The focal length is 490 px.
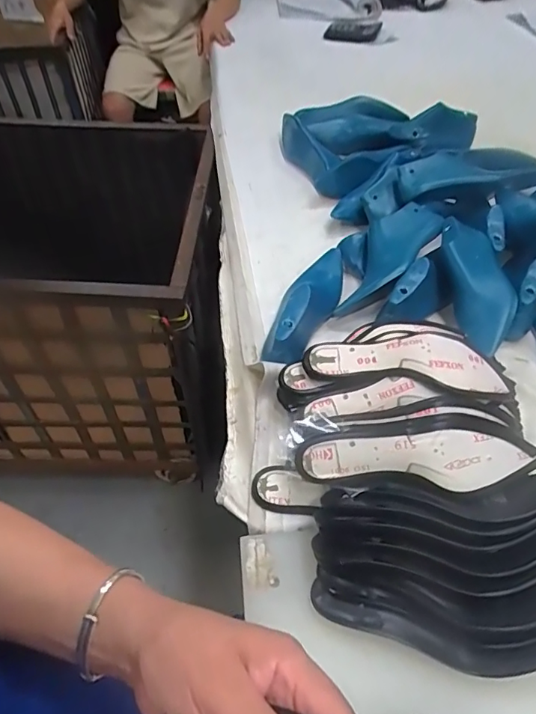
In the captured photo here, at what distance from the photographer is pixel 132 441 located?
120.9 cm

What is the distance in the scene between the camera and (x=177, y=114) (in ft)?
6.92

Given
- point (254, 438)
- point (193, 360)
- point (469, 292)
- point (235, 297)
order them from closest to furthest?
point (254, 438) < point (469, 292) < point (235, 297) < point (193, 360)

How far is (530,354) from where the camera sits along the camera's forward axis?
696 mm

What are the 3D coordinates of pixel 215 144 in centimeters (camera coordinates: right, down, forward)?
(-11.5, -46.5, 106.9)

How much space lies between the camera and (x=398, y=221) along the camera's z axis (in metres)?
0.78

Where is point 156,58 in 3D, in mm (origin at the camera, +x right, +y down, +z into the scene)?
(-464, -1236, 2027)

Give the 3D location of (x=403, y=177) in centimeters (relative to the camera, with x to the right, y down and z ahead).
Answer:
(23.2, -30.7, 83.6)

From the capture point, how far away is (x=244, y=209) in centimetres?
93.8

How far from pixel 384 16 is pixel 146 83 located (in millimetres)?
1035

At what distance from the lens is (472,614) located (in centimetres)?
43.1

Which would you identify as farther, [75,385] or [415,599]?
[75,385]

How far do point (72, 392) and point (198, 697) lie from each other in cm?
89.8

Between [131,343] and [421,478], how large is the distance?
0.62m

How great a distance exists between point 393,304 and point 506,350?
18.6 cm

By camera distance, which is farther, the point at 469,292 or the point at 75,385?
the point at 75,385

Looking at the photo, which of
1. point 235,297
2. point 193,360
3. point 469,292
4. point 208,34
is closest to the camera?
point 469,292

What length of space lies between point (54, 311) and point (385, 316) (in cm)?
58.1

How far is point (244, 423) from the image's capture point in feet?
2.12

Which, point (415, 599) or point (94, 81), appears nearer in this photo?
point (415, 599)

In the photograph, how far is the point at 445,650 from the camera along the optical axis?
43.7 centimetres

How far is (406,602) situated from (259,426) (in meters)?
0.26

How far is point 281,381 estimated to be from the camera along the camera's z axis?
592 millimetres
